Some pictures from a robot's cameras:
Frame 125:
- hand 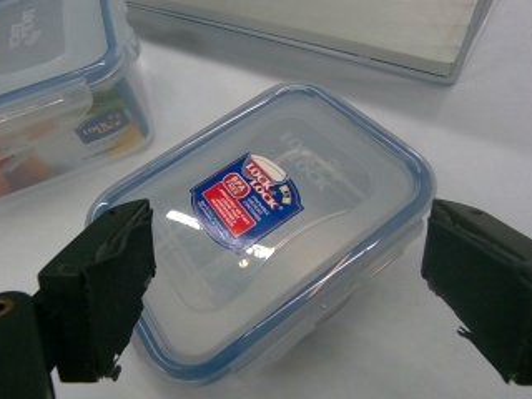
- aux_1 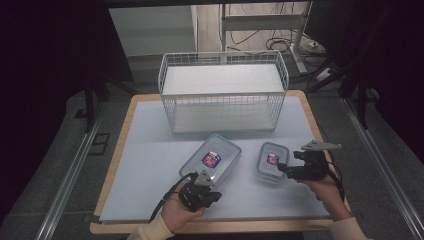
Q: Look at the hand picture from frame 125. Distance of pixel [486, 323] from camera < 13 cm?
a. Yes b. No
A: a
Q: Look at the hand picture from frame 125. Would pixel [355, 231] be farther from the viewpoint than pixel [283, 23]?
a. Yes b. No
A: b
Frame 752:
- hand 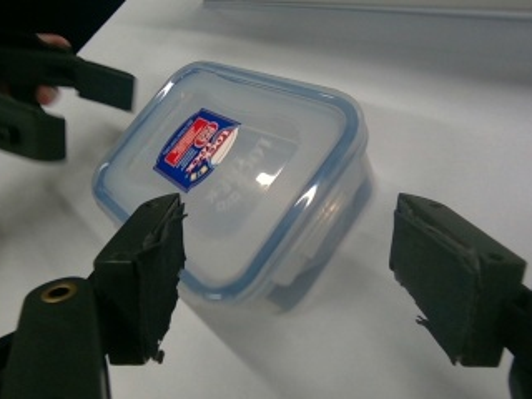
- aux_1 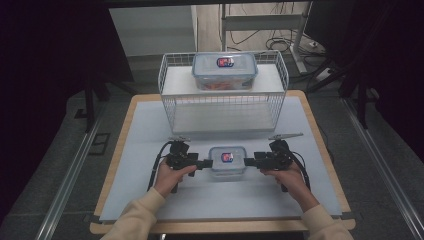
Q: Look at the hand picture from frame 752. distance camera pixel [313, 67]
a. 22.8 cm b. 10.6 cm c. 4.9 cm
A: a
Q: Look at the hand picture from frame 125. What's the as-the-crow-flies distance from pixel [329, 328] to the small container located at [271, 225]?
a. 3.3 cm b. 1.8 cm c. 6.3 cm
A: c
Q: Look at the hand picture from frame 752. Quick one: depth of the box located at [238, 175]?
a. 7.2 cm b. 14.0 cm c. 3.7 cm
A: b
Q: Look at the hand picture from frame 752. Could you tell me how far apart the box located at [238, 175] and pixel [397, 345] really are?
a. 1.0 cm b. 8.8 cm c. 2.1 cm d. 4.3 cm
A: b
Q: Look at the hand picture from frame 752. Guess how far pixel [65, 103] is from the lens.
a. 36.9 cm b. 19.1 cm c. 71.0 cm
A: a
